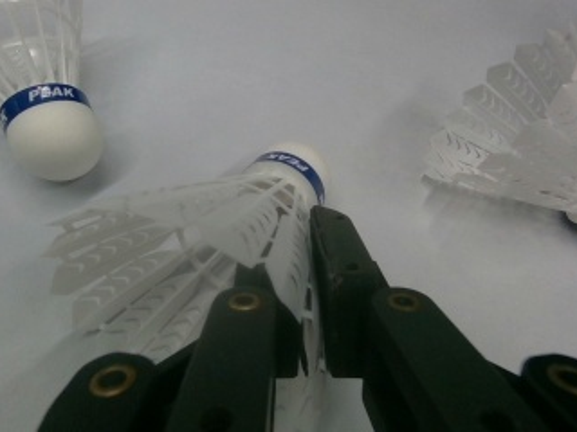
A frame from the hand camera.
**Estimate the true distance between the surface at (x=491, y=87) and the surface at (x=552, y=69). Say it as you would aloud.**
One inch.

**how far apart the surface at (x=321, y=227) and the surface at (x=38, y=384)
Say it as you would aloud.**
Three inches.

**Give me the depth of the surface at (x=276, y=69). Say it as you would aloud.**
Seven inches.

